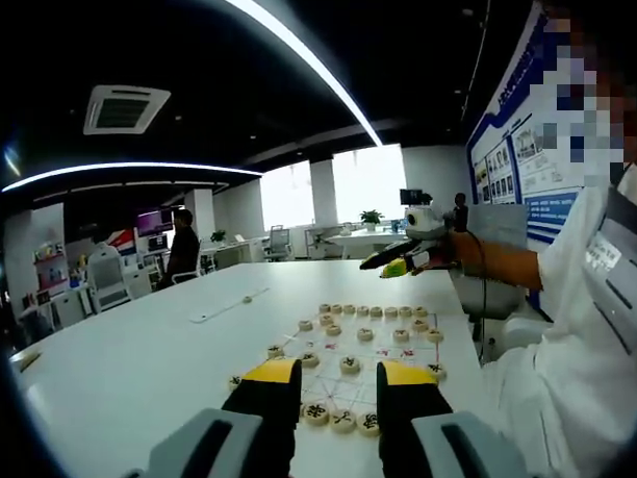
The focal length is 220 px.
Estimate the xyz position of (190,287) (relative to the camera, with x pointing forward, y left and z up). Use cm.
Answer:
(84.0, 56.5, -19.9)

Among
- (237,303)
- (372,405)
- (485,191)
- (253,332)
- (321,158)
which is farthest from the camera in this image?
(321,158)

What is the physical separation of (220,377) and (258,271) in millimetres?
793

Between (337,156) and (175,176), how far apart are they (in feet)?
13.644

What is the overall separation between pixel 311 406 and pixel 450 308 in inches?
13.75

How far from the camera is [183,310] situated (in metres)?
0.558

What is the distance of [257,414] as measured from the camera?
58 mm

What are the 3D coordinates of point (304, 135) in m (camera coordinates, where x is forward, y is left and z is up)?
(4.212, 0.311, 2.132)

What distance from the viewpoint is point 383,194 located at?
4591 millimetres

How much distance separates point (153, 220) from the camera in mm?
2530

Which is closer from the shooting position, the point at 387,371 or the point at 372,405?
the point at 387,371

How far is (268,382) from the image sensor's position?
79 millimetres

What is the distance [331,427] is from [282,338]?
0.743 feet

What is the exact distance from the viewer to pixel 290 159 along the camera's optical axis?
17.792 ft

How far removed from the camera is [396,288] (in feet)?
1.859

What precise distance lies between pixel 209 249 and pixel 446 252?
4.197m

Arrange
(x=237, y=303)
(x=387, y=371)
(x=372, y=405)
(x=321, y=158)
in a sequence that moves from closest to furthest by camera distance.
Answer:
1. (x=387, y=371)
2. (x=372, y=405)
3. (x=237, y=303)
4. (x=321, y=158)

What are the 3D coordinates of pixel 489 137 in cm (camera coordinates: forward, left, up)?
(228.0, -246.1, 159.2)

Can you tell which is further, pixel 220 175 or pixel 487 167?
pixel 220 175

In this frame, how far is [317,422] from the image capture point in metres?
0.166

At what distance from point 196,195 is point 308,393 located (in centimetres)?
677.9

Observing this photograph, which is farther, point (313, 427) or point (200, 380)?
point (200, 380)

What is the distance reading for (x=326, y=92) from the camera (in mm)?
2696
